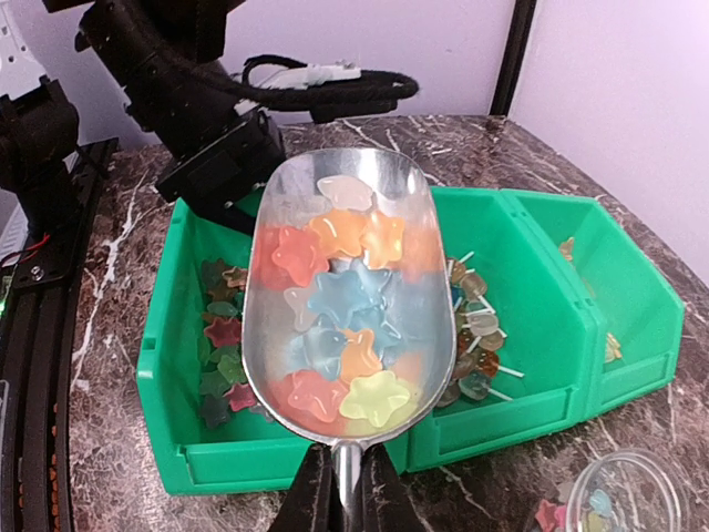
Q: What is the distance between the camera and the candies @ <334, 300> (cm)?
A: 10.6 cm
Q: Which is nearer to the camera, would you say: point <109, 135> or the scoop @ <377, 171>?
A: the scoop @ <377, 171>
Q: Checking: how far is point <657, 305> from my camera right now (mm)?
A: 234 mm
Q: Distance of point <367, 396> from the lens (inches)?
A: 3.6 in
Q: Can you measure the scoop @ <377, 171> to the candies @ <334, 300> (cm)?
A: 5.3 cm
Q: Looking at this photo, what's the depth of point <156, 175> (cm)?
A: 41.6 cm
